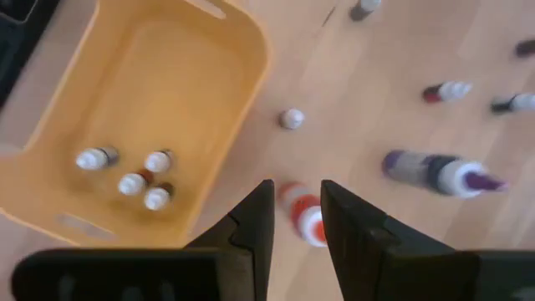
Question: To look directly at the white-topped bottle at pixel [95, 158], should a person facing the camera head-on turn left or right?
A. left
B. right
Answer: B

Question: To correct an aim that landed on the white-capped bottle at pixel [159, 196] when the red-capped food coloring bottle at pixel [299, 201] was the target, which way in the image should it move, right or left?
A. left
B. right
Answer: B

Question: If the image were wrongly displayed as its mirror image, which way would one look from the red-capped food coloring bottle at pixel [299, 201] to find the white-topped bottle at pixel [95, 158], right or left?
A. right
B. left
Answer: A

